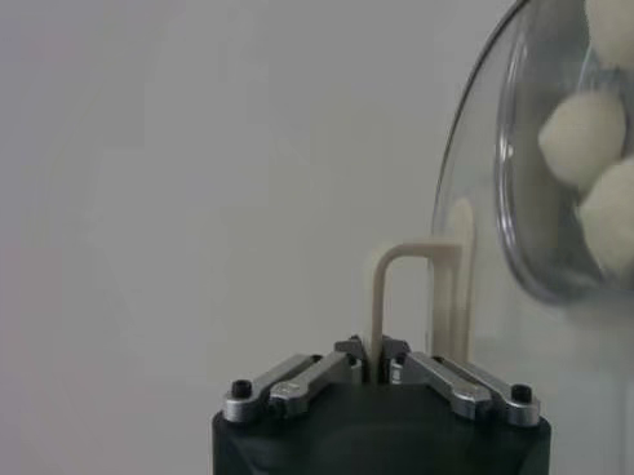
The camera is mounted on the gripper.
camera-to-surface at [362, 272] distance (m) ... 0.546
the surface at [127, 448] → the surface at [200, 187] length (m) ... 0.349
camera depth of the surface at [193, 227] (m) ... 0.582
the surface at [200, 187] depth from viewpoint (m) ... 0.584
the surface at [127, 448] z distance from camera (m) ... 0.563
